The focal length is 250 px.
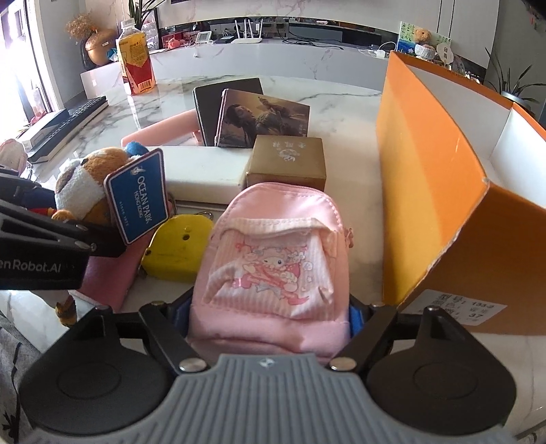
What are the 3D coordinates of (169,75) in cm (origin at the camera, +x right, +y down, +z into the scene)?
(-74.0, -114.6, 154.1)

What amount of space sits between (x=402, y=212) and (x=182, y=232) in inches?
5.96

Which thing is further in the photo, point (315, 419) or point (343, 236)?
point (343, 236)

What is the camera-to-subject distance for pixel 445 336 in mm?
69

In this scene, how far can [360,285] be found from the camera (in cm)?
16.6

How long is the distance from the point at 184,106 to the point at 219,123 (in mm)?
210

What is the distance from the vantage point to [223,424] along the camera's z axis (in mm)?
36

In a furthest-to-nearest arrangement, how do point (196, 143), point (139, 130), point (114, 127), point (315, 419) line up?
1. point (114, 127)
2. point (196, 143)
3. point (139, 130)
4. point (315, 419)

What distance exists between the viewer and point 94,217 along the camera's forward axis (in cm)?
11.8

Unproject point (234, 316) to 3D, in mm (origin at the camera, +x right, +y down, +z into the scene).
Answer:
(-14, 35, 100)

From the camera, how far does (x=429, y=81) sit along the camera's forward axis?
0.808 ft

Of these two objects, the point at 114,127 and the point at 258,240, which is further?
the point at 114,127

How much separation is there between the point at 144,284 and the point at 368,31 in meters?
1.897

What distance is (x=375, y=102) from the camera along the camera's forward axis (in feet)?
1.255

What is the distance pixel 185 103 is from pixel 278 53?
130.4cm

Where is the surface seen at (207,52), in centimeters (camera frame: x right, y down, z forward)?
(-41.4, -118.9, 137.4)

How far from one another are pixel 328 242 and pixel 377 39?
1.871 m

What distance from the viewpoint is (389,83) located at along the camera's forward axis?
23.4 cm

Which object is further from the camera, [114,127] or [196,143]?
[114,127]

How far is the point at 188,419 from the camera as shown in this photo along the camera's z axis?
37 millimetres

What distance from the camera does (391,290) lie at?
0.147m

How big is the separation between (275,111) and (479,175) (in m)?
0.196

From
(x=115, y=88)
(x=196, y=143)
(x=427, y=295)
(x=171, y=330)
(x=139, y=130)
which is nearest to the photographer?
(x=171, y=330)
